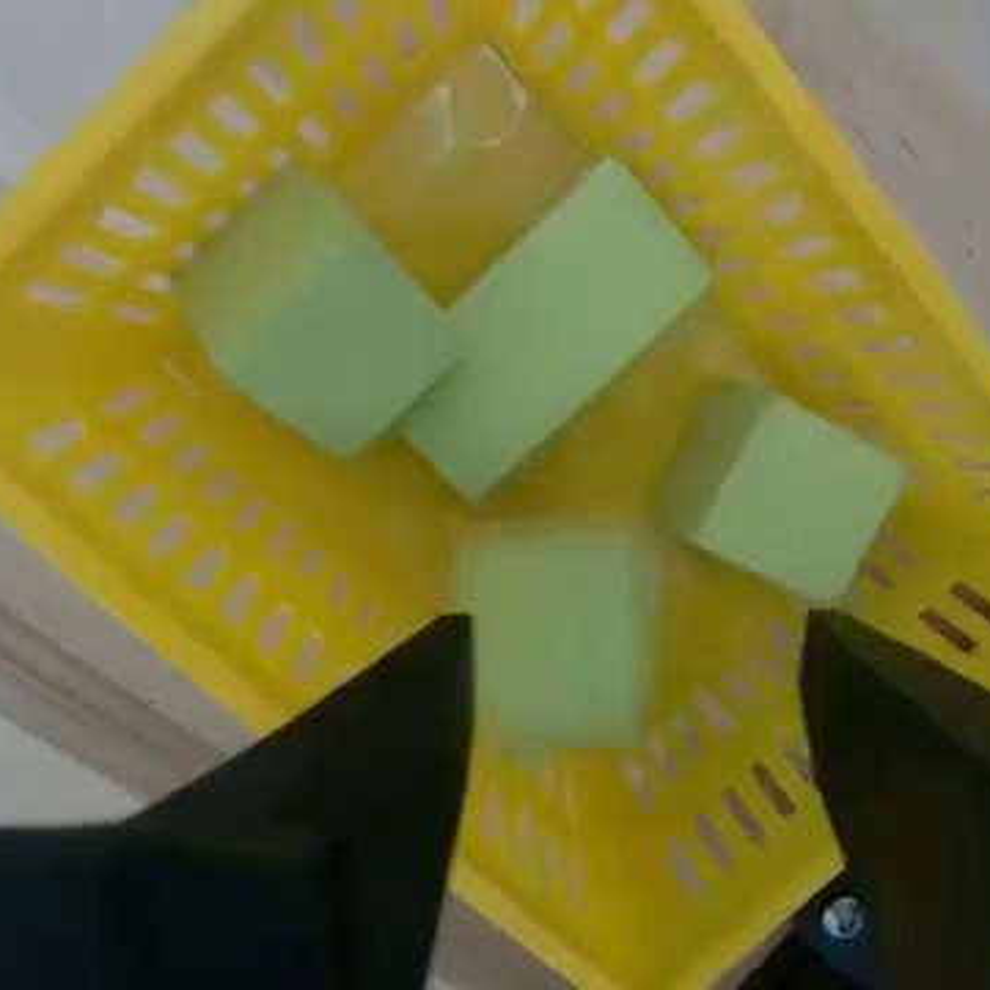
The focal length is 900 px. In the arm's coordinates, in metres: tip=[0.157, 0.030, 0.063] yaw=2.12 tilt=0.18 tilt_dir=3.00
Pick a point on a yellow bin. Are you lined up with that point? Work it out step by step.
Yellow bin: at (259, 551)
Spot straight below the gripper: (582, 546)
Error right in the image ≈ -0.056 m
Error up in the image ≈ -0.002 m
Image right, in the arm's axes = (cos(yaw), sin(yaw)) = (cos(2.12), sin(2.12)) = (-0.522, 0.853)
Image up, in the arm's axes = (-sin(yaw), cos(yaw)) = (-0.853, -0.522)
Move = error right × image right + error up × image up = -0.056 × (-0.522, 0.853) + (-0.002) × (-0.853, -0.522) = (0.031, -0.047) m
Target = tip + move = (0.157, 0.030) + (0.031, -0.047) = (0.188, -0.017) m
Distance to move = √(0.031² + (-0.047)²) = 0.056 m
Lined up (within 0.02 m)? 0.056 ≥ 0.02, so no
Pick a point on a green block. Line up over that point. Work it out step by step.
Green block: at (328, 334)
Spot straight below the gripper: (582, 546)
Error right in the image ≈ -0.041 m
Error up in the image ≈ 0.037 m
Image right, in the arm's axes = (cos(yaw), sin(yaw)) = (cos(2.12), sin(2.12)) = (-0.522, 0.853)
Image up, in the arm's axes = (-sin(yaw), cos(yaw)) = (-0.853, -0.522)
Move = error right × image right + error up × image up = -0.041 × (-0.522, 0.853) + 0.037 × (-0.853, -0.522) = (-0.010, -0.054) m
Target = tip + move = (0.157, 0.030) + (-0.010, -0.054) = (0.147, -0.024) m
Distance to move = √((-0.010)² + (-0.054)²) = 0.055 m
Lined up to begin with (within 0.02 m)? 0.055 ≥ 0.02, so no
